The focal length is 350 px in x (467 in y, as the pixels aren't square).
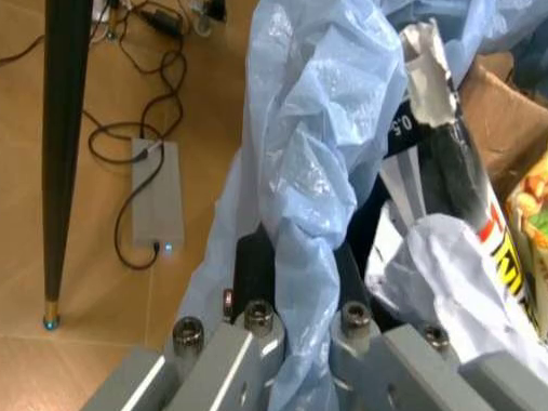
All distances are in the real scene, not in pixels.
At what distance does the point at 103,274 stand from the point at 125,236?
98mm

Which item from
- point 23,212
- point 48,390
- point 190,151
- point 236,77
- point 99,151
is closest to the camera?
point 48,390

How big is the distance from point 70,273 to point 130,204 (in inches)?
8.07

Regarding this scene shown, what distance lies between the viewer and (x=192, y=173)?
1098 millimetres

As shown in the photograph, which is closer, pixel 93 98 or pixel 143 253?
pixel 143 253

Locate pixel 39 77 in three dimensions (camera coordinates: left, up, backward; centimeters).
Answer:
(70.0, 28.7, -102.1)

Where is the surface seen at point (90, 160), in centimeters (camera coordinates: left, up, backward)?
(52.3, 9.5, -97.5)

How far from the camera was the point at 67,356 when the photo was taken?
747mm

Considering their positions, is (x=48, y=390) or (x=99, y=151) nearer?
(x=48, y=390)

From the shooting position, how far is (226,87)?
1.330 meters

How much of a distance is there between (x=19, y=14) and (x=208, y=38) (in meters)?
0.631

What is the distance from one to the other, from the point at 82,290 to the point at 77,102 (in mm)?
490

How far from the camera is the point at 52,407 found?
2.281 ft

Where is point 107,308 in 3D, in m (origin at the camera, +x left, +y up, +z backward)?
(0.405, -0.188, -0.824)

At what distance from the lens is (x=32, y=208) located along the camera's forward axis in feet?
2.810

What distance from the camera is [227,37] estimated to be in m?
1.459

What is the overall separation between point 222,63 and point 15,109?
0.704m

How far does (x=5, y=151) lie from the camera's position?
0.891 m

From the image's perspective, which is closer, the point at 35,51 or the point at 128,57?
the point at 35,51

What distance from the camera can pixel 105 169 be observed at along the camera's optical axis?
984mm

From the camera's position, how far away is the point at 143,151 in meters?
1.016

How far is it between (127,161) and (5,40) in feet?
1.538

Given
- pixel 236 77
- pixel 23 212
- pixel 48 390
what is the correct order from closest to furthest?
1. pixel 48 390
2. pixel 23 212
3. pixel 236 77
